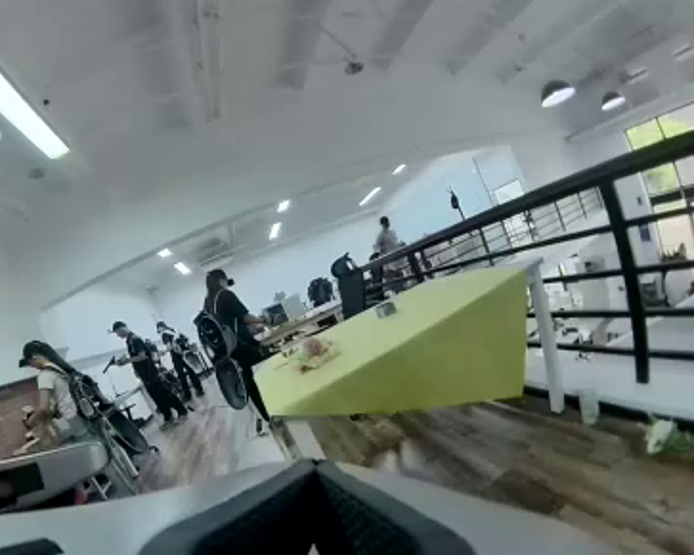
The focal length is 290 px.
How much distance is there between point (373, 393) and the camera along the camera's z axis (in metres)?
0.73

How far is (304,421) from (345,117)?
408.7 centimetres

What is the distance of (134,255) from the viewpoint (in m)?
2.75

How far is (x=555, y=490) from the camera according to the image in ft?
2.53

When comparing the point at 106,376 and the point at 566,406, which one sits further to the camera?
the point at 106,376

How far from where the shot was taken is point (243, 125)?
3309 mm

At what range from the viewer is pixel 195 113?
9.816 ft

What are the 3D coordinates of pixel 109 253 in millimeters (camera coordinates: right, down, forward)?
(-2618, -360, 2652)

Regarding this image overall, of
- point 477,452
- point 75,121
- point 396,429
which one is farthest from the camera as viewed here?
point 75,121

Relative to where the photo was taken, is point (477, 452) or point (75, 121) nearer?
point (477, 452)

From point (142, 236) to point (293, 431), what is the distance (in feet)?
10.36

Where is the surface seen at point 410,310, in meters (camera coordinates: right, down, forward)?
(0.257, 0.132, 1.168)

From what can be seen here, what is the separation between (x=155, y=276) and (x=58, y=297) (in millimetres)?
3061

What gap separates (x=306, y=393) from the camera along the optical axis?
0.68 meters

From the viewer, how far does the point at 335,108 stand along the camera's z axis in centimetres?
380.2

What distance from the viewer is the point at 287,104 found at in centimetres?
354.1

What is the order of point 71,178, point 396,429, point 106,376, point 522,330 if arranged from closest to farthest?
point 522,330, point 396,429, point 71,178, point 106,376

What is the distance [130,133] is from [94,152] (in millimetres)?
473

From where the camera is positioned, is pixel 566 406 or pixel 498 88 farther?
pixel 498 88

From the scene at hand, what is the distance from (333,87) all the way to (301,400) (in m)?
4.33

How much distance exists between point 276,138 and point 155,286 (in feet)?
13.35

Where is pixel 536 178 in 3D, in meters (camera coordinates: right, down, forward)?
(3.730, -2.022, 5.286)

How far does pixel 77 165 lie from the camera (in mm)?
2461
